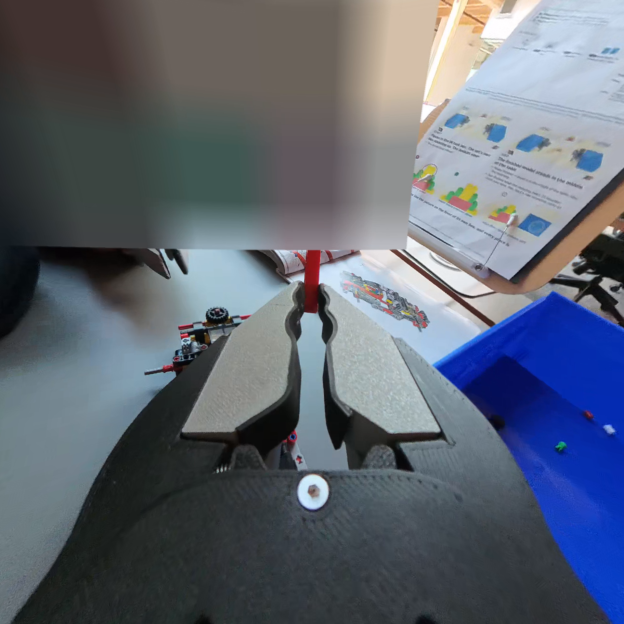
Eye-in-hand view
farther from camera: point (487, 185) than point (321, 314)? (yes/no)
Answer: yes
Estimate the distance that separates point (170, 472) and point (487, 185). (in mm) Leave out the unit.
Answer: 532
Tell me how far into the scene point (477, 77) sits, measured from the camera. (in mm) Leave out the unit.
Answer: 453
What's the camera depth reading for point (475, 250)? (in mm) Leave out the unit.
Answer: 411
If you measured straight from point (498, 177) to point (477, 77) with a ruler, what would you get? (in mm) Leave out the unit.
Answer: 199
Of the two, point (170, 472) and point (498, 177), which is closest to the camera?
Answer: point (170, 472)
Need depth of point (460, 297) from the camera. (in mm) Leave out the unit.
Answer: 465
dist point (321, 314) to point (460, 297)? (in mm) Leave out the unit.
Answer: 426
